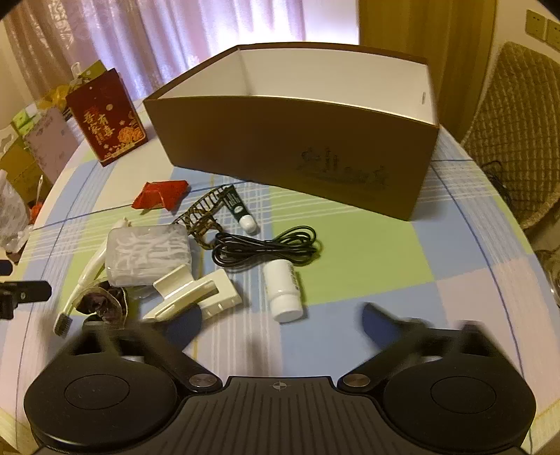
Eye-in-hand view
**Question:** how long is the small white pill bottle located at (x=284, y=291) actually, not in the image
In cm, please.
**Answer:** 5.3 centimeters

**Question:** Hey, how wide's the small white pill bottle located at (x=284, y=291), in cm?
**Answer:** 2.7 centimeters

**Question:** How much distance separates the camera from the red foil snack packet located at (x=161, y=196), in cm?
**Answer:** 29.4 centimeters

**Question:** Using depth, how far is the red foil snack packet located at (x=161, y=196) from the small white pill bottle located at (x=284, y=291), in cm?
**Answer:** 19.8 centimeters

